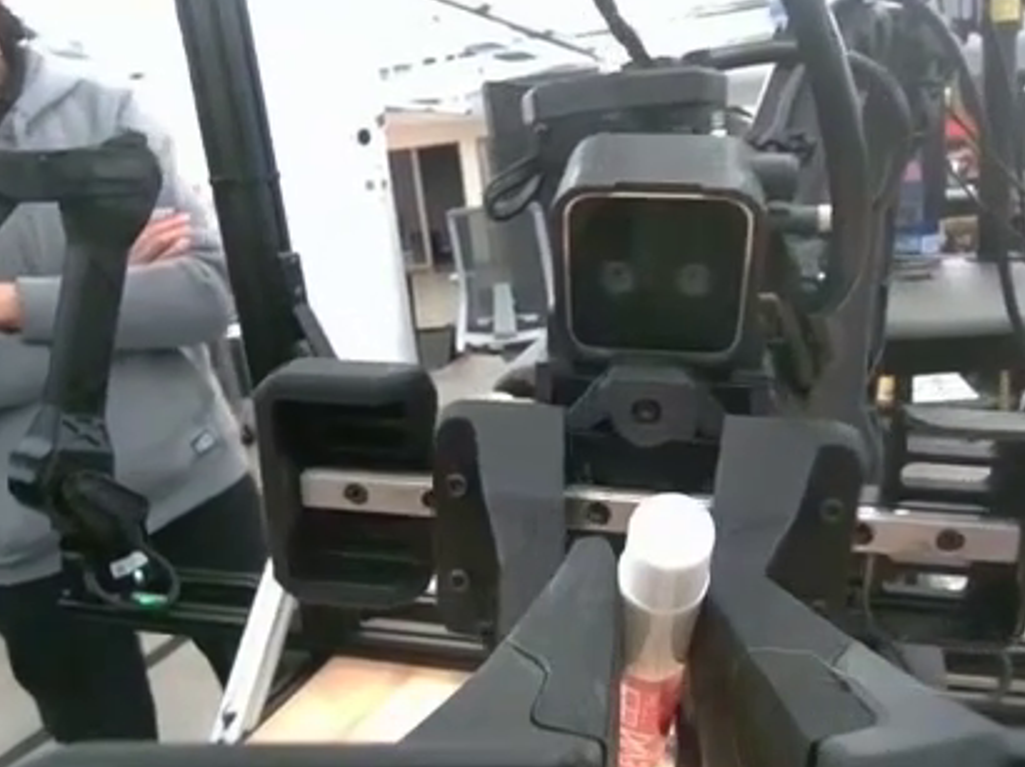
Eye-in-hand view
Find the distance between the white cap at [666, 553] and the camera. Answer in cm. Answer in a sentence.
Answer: Seen from the camera, the white cap at [666, 553] lies at a depth of 8.6 cm.
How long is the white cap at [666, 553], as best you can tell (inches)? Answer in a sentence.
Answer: The estimated length of the white cap at [666, 553] is 0.5 in.
